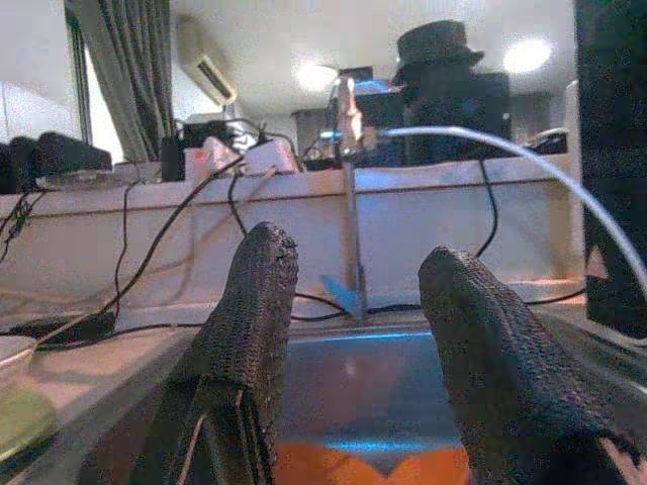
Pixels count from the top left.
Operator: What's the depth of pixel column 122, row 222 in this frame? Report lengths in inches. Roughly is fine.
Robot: Around 26 inches.
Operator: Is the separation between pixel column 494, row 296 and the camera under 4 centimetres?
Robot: No.
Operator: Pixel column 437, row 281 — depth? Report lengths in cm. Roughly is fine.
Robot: Around 10 centimetres.
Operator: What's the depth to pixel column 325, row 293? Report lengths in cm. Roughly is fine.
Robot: Around 67 centimetres.
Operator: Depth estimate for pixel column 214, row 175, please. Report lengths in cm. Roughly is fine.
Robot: Around 65 centimetres.
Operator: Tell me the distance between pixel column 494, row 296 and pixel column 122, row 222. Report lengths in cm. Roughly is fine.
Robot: Around 70 centimetres.
